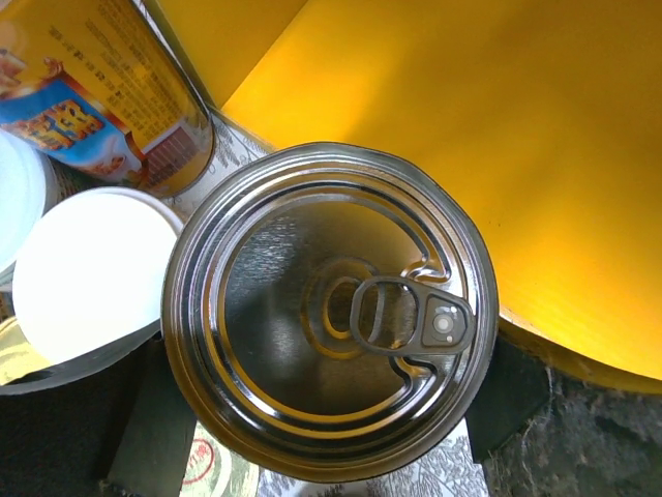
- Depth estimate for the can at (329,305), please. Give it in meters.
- 0.10 meters
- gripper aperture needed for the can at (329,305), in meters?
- 0.08 meters
